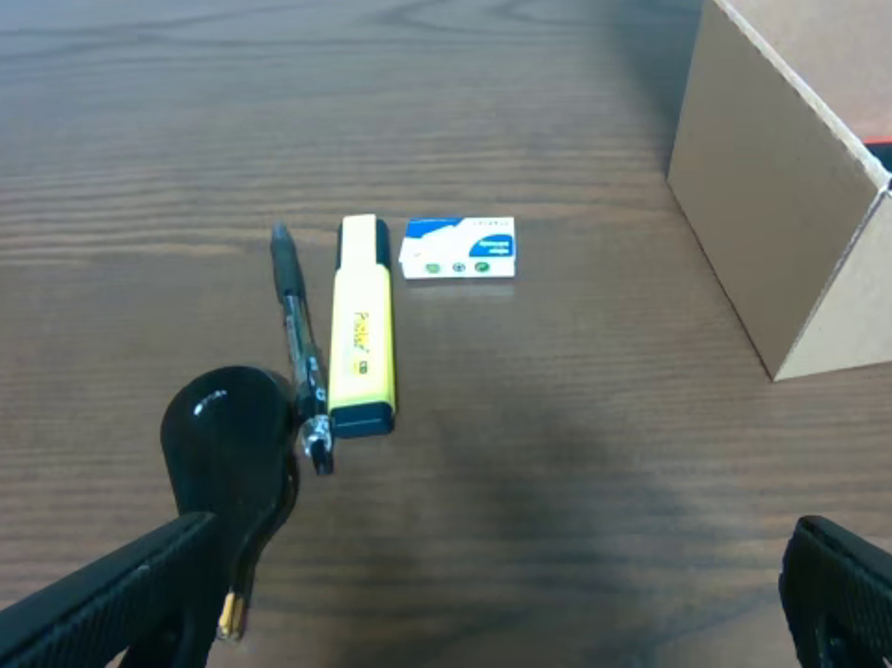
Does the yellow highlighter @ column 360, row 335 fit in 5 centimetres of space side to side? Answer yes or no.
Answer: yes
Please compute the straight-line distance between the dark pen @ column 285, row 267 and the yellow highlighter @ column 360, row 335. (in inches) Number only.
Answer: 2.5
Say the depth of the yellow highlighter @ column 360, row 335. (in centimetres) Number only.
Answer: 24.9
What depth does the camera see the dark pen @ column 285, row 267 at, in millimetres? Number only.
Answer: 283
